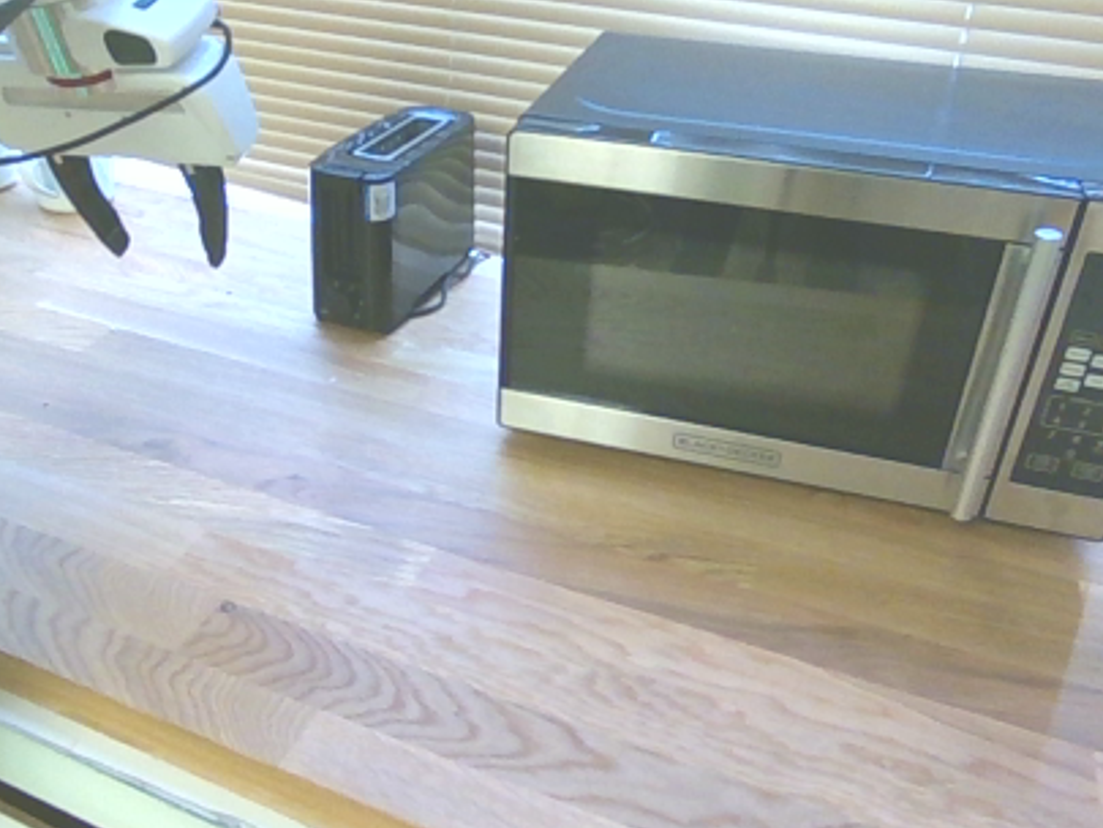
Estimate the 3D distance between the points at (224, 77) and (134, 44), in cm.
5.8
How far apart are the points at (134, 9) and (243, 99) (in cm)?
8.4
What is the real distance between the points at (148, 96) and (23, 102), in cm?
10.0
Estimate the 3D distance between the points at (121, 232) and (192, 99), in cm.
17.6
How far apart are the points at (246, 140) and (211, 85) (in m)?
0.046
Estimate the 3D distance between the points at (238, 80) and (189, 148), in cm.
5.7
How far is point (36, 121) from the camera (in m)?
0.731
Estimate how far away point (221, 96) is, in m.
0.668
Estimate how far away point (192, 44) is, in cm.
64.9
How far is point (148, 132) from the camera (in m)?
0.705
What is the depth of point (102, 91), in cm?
69.6
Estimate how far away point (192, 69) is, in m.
0.652
